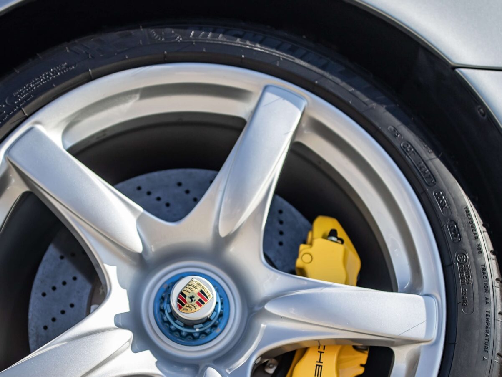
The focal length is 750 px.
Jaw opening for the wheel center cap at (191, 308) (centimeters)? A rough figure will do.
9 cm
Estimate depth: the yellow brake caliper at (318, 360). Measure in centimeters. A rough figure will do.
90 cm
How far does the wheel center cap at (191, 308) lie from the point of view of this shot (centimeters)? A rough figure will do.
85 cm
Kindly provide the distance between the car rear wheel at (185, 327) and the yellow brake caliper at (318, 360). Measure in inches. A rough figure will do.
7 in
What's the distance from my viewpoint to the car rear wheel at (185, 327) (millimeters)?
861 mm
